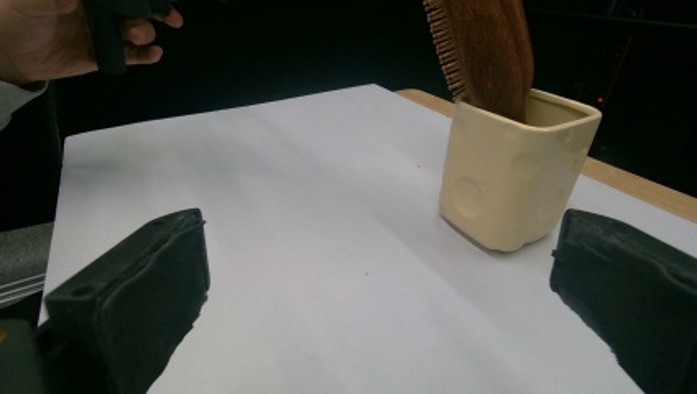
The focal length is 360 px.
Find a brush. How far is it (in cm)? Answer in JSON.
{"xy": [480, 35], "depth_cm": 23.9}
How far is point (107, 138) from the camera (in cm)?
45.8
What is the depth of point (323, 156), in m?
0.428
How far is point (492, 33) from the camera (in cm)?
23.9
